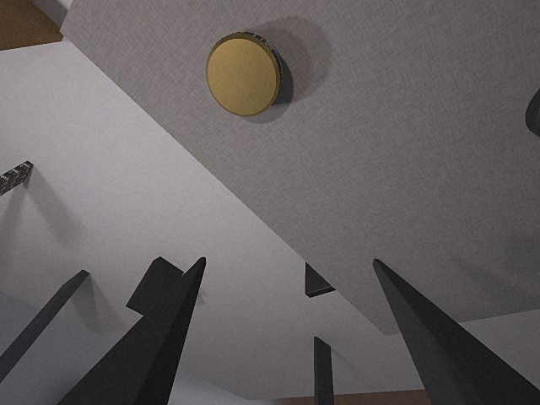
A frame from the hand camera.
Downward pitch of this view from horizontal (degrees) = 50
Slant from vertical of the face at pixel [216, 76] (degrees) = 90
